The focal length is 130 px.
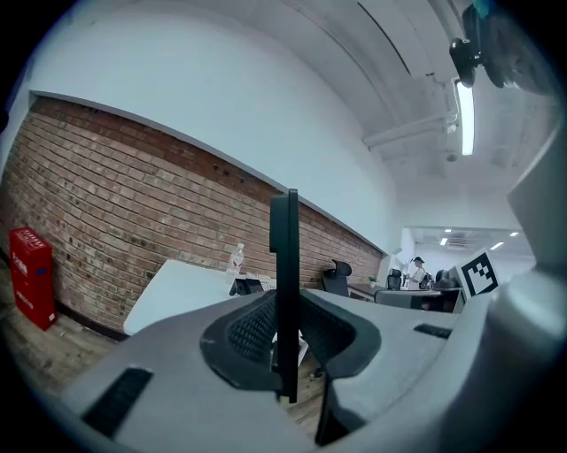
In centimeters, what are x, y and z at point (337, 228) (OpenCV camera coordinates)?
(61.9, 3.7, 149.7)

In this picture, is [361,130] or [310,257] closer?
[310,257]

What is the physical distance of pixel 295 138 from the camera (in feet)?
3.119

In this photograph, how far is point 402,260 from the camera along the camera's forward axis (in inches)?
118.78

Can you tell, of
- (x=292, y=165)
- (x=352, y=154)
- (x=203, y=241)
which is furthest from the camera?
(x=352, y=154)

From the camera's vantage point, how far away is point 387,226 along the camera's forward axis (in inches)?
87.60

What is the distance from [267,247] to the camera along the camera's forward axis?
1.004m

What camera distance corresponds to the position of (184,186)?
0.679 metres

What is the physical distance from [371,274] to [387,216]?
1168 millimetres

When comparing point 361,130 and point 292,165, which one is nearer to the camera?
point 292,165

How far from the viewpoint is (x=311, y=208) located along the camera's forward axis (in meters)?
1.246

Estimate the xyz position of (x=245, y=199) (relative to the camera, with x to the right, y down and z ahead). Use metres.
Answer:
(-0.270, -0.181, 0.900)

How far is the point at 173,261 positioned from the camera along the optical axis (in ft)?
2.080

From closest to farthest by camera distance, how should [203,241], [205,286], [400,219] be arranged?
[205,286] < [203,241] < [400,219]

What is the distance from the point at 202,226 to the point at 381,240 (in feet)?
8.335

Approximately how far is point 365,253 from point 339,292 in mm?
1088

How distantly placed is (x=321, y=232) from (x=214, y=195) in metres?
1.017

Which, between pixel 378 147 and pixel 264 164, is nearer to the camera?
pixel 264 164

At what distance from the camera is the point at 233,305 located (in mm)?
74

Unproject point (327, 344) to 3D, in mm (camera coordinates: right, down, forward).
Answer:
(26, 73, 64)

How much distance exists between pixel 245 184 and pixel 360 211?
1.362 m

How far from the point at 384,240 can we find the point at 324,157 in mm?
1960

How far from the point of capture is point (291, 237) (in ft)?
0.341
